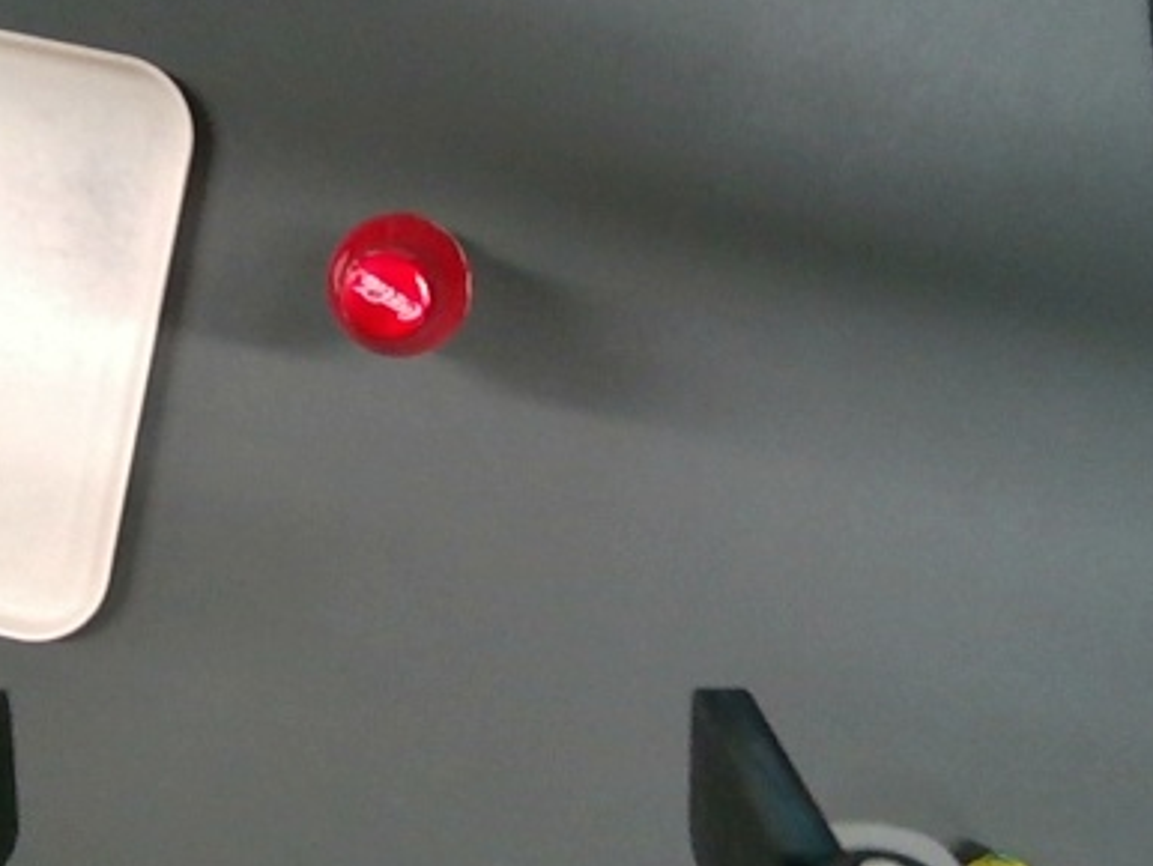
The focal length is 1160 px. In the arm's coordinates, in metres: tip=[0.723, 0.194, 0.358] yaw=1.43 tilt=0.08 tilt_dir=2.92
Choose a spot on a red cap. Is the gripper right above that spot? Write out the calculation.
Red cap: pixel (401, 270)
Going straight down, the gripper lands at: (390, 396)
Error right in the picture ~ 0.008 m
Error up in the picture ~ 0.058 m
Picture right, in the arm's axes = (cos(yaw), sin(yaw)) = (cos(1.43), sin(1.43)) = (0.140, 0.990)
Picture up, in the arm's axes = (-sin(yaw), cos(yaw)) = (-0.990, 0.140)
Move = error right * picture right + error up * picture up = 0.008 * (0.140, 0.990) + 0.058 * (-0.990, 0.140) = (-0.056, 0.016) m
Goal = tip + move = (0.723, 0.194) + (-0.056, 0.016) = (0.667, 0.210) m
Length of the move = sqrt((-0.056)**2 + 0.016**2) = 0.058 m
Lined up (within 0.02 m)? 0.058 >= 0.02, so no
